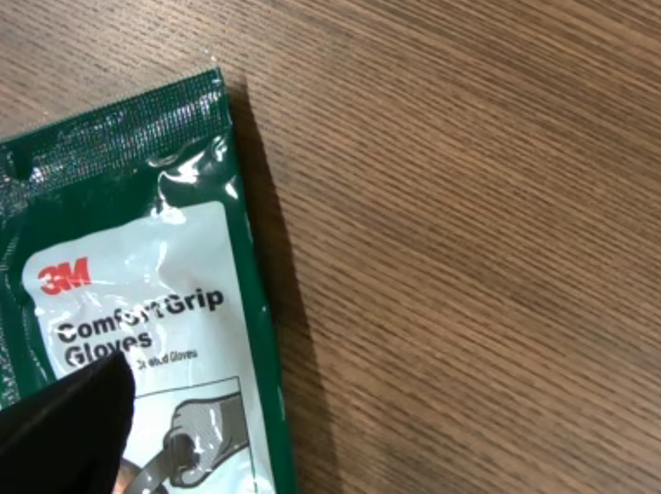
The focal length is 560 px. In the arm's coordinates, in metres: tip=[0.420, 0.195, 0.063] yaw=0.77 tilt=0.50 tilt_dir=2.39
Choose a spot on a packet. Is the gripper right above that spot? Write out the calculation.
Packet: at (56, 252)
Where the gripper would land: (410, 315)
Gap right in the picture ≈ -0.099 m
Gap up in the picture ≈ 0.018 m
Picture right, in the arm's axes = (cos(yaw), sin(yaw)) = (cos(0.77), sin(0.77)) = (0.718, 0.696)
Picture up, in the arm's axes = (-sin(yaw), cos(yaw)) = (-0.696, 0.718)
Move = gap right · picture right + gap up · picture up = -0.099 · (0.718, 0.696) + 0.018 · (-0.696, 0.718) = (-0.084, -0.056) m
Goal = tip + move = (0.420, 0.195) + (-0.084, -0.056) = (0.336, 0.139) m
Length of the move = √((-0.084)² + (-0.056)²) = 0.101 m
Lined up (within 0.02 m)? 0.101 ≥ 0.02, so no
